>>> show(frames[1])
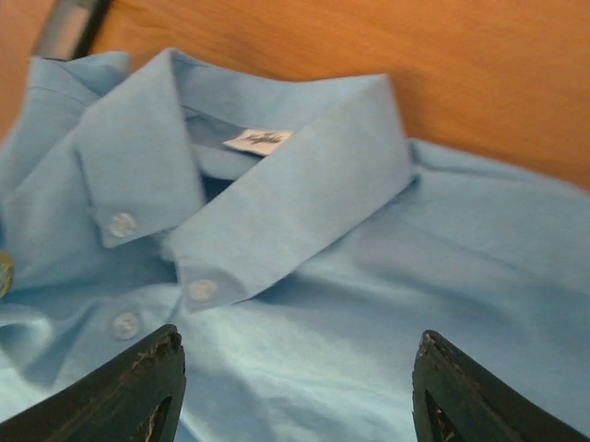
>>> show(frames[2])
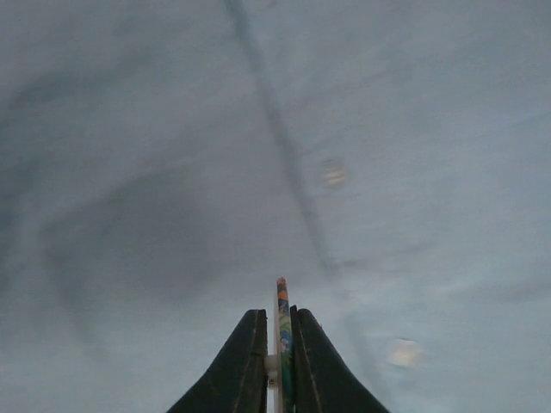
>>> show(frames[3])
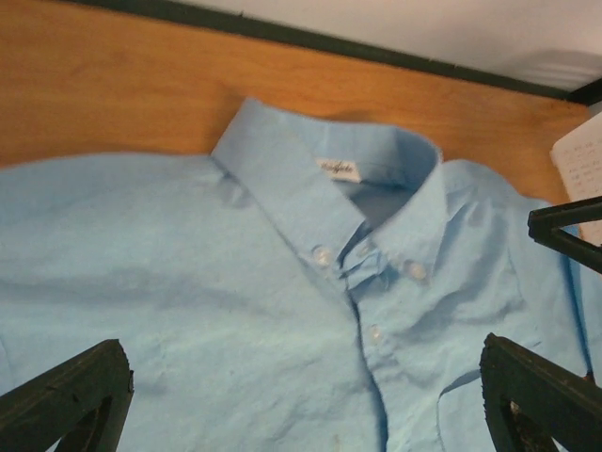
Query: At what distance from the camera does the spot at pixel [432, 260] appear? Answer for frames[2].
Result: Roughly 15.6 centimetres from the viewpoint.
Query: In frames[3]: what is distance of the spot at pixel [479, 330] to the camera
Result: Its depth is about 30.7 centimetres.
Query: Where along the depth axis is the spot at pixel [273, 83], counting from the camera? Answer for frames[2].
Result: The spot at pixel [273, 83] sits about 15.8 centimetres away.
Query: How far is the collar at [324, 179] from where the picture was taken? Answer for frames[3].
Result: The collar at [324, 179] sits about 22.6 centimetres away.
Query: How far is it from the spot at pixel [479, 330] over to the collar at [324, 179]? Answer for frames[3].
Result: It's about 19.6 centimetres.
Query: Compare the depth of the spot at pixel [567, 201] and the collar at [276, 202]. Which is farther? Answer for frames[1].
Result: That would be the collar at [276, 202].
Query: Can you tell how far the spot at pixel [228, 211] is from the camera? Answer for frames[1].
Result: The spot at pixel [228, 211] sits about 16.0 centimetres away.
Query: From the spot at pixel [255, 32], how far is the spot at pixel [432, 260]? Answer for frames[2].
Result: My estimate is 13.6 centimetres.
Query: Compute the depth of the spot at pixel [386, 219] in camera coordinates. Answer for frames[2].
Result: 15.7 centimetres, roughly.
